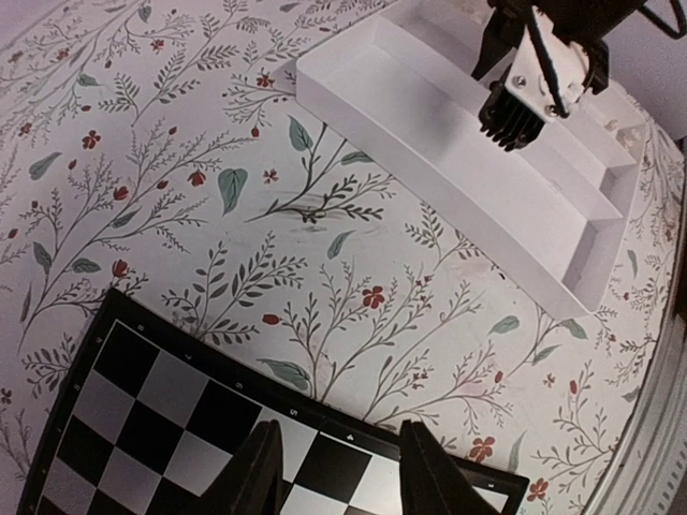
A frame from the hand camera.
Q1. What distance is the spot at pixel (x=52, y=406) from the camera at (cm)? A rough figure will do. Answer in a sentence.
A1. The range from the camera to the spot at pixel (x=52, y=406) is 17 cm.

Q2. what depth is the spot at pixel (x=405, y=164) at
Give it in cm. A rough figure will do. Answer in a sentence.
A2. From the viewpoint of this photo, the spot at pixel (x=405, y=164) is 23 cm away.

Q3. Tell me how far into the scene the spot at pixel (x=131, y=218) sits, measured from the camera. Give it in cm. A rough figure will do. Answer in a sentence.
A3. The spot at pixel (x=131, y=218) has a depth from the camera of 21 cm.

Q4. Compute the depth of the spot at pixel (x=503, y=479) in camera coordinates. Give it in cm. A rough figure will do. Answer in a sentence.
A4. Seen from the camera, the spot at pixel (x=503, y=479) lies at a depth of 18 cm.

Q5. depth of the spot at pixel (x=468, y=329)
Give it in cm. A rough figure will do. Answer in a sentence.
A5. The picture puts the spot at pixel (x=468, y=329) at a depth of 22 cm.

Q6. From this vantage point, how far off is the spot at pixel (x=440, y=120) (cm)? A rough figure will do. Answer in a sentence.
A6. In camera coordinates, the spot at pixel (x=440, y=120) has a depth of 27 cm.

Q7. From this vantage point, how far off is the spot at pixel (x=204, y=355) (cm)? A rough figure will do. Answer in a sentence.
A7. The range from the camera to the spot at pixel (x=204, y=355) is 18 cm.

